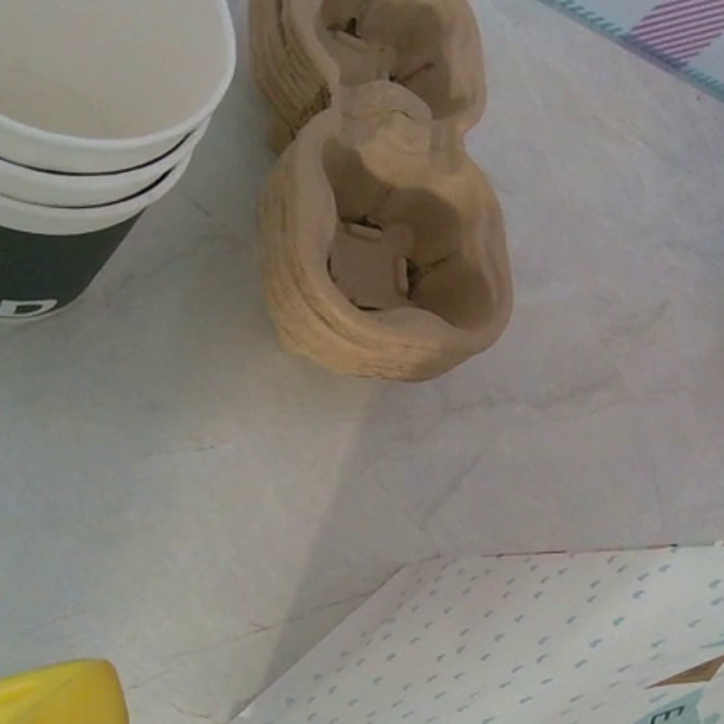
### Relative to the white cup at 54,85, is a rightward gripper move in the camera view a move away from or toward it?
a. toward
b. away from
b

### If a spotlight crossed the photo starting at the left edge, would it light the white cup at 54,85 before or after lighting the centre?
a. after
b. before
b

